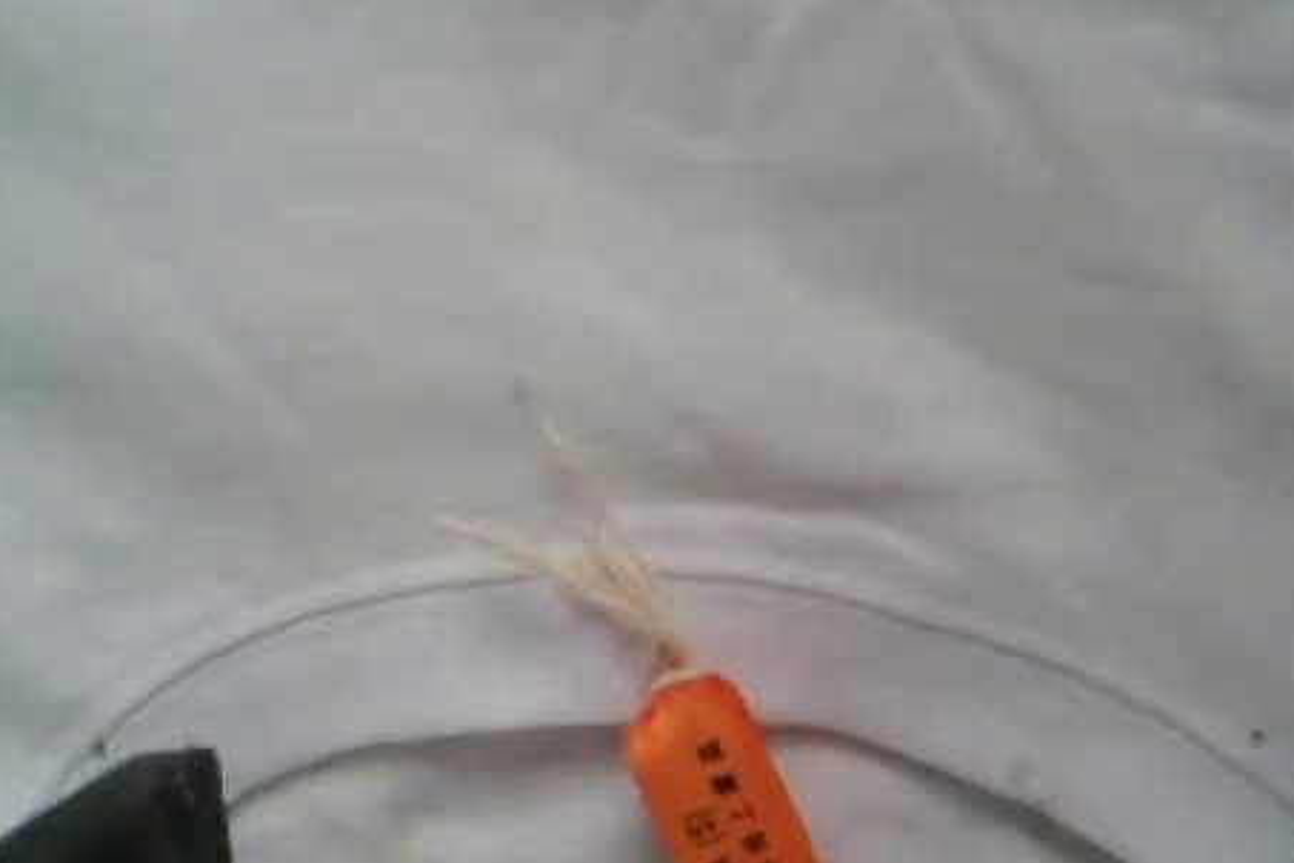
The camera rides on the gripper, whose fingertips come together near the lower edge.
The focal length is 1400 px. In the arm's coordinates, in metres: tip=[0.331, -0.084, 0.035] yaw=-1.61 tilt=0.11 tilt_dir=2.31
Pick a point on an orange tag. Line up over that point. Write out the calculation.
Orange tag: at (744, 815)
Where the gripper would land: (806, 588)
Offset right in the image ≈ -0.006 m
Offset up in the image ≈ -0.021 m
Image right, in the arm's axes = (cos(yaw), sin(yaw)) = (cos(-1.61), sin(-1.61)) = (-0.039, -0.999)
Image up, in the arm's axes = (-sin(yaw), cos(yaw)) = (0.999, -0.039)
Move = offset right × image right + offset up × image up = -0.006 × (-0.039, -0.999) + (-0.021) × (0.999, -0.039) = (-0.021, 0.007) m
New position = tip + move = (0.331, -0.084) + (-0.021, 0.007) = (0.310, -0.077) m
Length of the move = √((-0.021)² + 0.007²) = 0.022 m
Lined up before the move (within 0.02 m)? 0.022 ≥ 0.02, so no
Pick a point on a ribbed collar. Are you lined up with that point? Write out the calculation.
Ribbed collar: at (424, 664)
Where the gripper would land: (806, 588)
Offset right in the image ≈ -0.047 m
Offset up in the image ≈ -0.013 m
Image right, in the arm's axes = (cos(yaw), sin(yaw)) = (cos(-1.61), sin(-1.61)) = (-0.039, -0.999)
Image up, in the arm's axes = (-sin(yaw), cos(yaw)) = (0.999, -0.039)
Move = offset right × image right + offset up × image up = -0.047 × (-0.039, -0.999) + (-0.013) × (0.999, -0.039) = (-0.011, 0.047) m
New position = tip + move = (0.331, -0.084) + (-0.011, 0.047) = (0.320, -0.037) m
Length of the move = √((-0.011)² + 0.047²) = 0.048 m
Lined up (within 0.02 m)? 0.048 ≥ 0.02, so no
